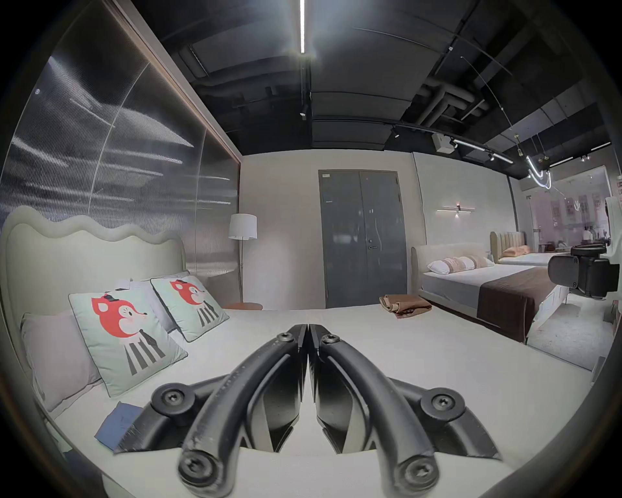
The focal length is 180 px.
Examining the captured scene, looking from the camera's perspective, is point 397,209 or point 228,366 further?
point 397,209

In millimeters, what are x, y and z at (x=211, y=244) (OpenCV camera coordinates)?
(-1231, -54, 2052)

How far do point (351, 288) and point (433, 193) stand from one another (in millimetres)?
2395

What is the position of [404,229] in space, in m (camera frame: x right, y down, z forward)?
(1.613, -0.342, 2.941)

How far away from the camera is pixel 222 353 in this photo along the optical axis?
0.659m

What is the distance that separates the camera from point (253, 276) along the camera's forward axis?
2888 millimetres

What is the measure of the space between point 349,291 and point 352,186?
1.758m

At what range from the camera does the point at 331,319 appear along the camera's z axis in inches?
43.15

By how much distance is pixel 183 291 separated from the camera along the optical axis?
879mm

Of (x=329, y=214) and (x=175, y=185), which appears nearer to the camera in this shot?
(x=175, y=185)

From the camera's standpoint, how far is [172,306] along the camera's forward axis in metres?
0.770

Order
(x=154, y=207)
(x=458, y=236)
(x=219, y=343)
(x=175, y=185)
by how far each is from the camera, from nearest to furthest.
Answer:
(x=219, y=343) → (x=154, y=207) → (x=175, y=185) → (x=458, y=236)

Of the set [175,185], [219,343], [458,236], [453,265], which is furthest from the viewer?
[458,236]

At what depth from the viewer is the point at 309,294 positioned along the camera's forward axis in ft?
9.521

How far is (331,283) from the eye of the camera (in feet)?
9.595

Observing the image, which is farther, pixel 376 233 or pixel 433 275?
pixel 376 233

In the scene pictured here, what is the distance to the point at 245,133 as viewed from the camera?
3.015 meters

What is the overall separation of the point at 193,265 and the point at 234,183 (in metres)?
1.701

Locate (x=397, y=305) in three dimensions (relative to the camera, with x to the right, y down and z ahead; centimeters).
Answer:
(53.8, 35.5, 103.7)

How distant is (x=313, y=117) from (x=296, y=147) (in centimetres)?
87.4

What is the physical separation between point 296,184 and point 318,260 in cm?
130.7

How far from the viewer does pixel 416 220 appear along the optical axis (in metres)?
2.940

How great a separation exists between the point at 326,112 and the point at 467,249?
132.48 inches
